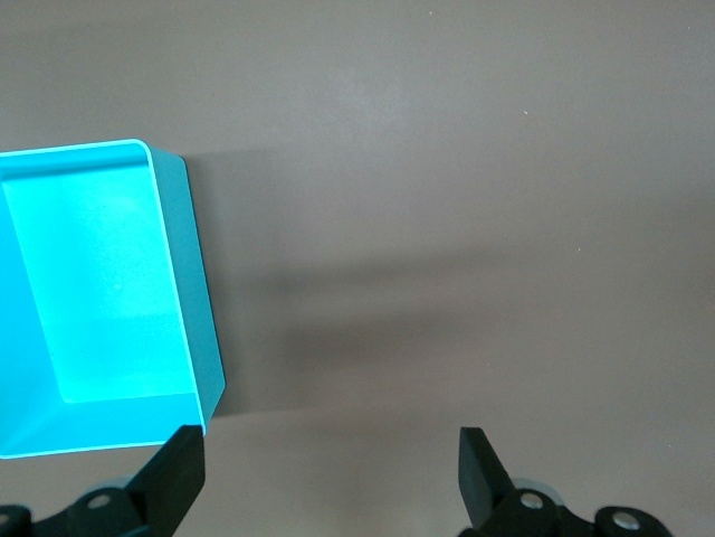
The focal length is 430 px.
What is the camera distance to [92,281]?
53.9cm

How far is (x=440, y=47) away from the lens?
0.479 meters

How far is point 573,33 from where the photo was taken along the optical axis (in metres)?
0.475

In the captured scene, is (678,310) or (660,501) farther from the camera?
(660,501)

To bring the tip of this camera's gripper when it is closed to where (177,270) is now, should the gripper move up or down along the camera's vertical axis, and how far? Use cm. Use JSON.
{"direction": "up", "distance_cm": 6.5}

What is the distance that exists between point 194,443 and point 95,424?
480mm

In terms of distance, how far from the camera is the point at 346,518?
0.616m

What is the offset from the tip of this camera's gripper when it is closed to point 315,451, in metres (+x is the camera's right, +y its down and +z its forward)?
(-0.052, 0.182, 0.428)

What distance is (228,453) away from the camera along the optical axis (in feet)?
1.947

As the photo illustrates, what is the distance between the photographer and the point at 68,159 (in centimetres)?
45.7

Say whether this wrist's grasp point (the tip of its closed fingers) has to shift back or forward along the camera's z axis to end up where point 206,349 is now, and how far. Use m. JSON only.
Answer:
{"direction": "forward", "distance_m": 0.344}

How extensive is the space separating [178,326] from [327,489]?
0.306 m

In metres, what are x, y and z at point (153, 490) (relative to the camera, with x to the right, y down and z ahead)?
(-0.055, 0.058, 0.115)

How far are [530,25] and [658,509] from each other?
26.28 inches

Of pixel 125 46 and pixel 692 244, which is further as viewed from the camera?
pixel 692 244

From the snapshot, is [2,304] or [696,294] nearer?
[2,304]

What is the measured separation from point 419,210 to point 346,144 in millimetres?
115

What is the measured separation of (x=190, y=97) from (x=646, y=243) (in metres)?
0.569

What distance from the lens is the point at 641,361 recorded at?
0.561 meters

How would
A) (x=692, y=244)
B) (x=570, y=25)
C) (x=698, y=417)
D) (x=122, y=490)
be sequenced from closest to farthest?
(x=122, y=490)
(x=570, y=25)
(x=692, y=244)
(x=698, y=417)

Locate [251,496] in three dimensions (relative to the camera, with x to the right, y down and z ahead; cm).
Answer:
(-15.4, 31.5, 60.8)

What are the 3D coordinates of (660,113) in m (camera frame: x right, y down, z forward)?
(0.344, -0.183, 0.493)

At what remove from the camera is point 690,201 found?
515mm

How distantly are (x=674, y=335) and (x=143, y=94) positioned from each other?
71.3 cm

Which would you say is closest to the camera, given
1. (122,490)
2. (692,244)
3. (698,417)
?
(122,490)

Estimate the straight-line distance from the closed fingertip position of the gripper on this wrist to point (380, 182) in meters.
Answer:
0.387

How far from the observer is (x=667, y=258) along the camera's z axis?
53.0 cm
